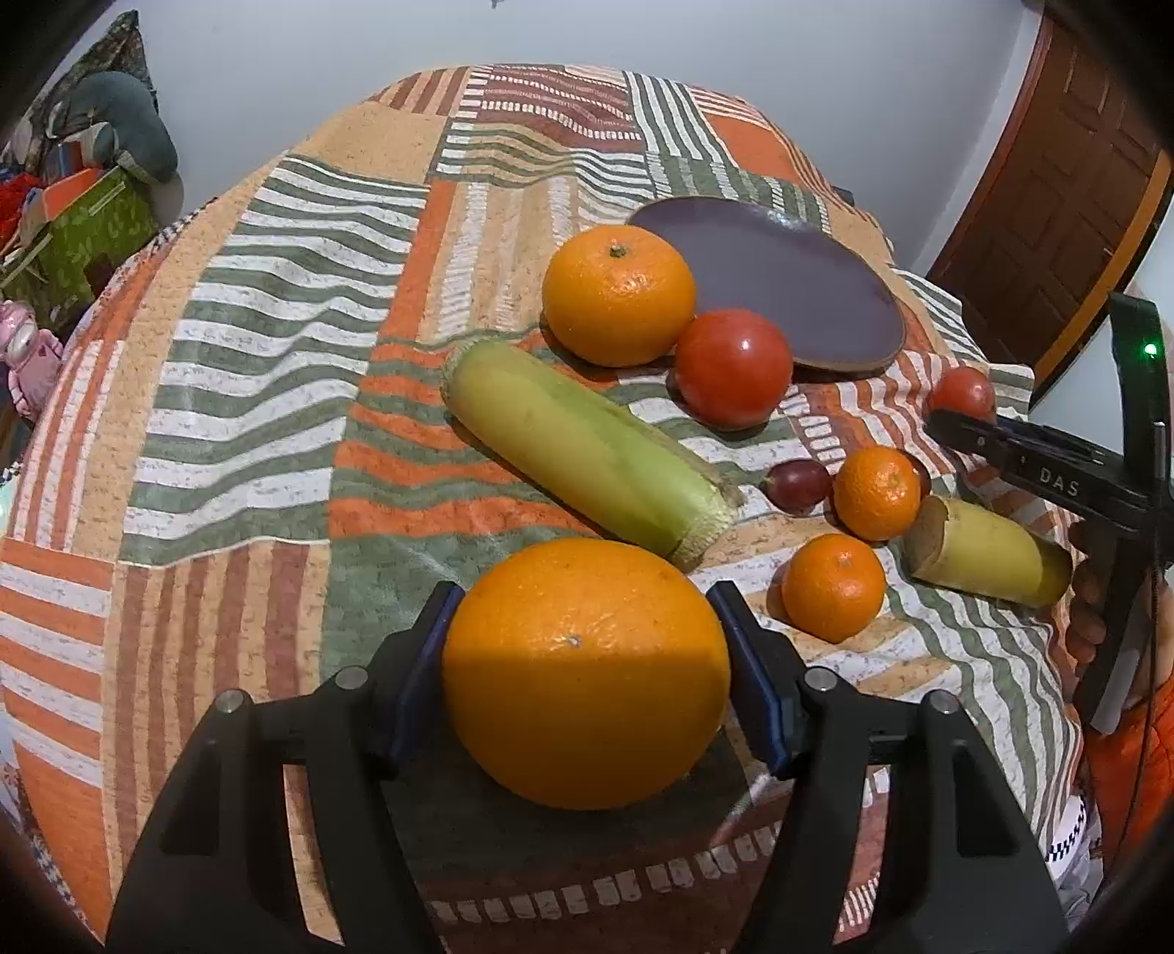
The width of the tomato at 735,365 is 47 millimeters.
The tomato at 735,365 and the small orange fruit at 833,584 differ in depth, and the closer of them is the small orange fruit.
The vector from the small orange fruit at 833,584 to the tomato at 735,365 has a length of 87 millimeters.
